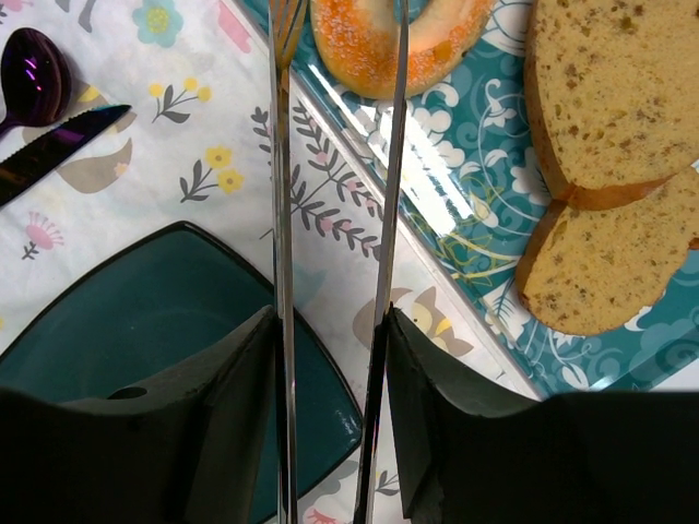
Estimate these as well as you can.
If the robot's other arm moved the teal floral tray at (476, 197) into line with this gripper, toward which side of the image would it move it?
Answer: left
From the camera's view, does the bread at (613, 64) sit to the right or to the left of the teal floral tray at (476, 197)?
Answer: right
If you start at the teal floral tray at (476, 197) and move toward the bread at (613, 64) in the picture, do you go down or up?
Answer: up
